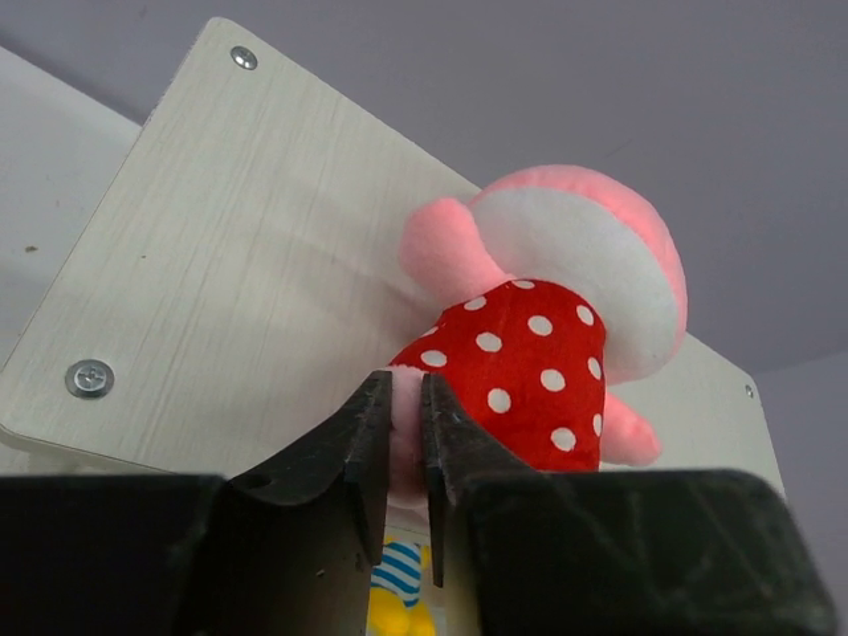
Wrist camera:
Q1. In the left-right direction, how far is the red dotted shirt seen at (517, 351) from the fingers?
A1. right 0.035 meters

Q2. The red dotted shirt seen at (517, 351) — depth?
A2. 0.170 meters

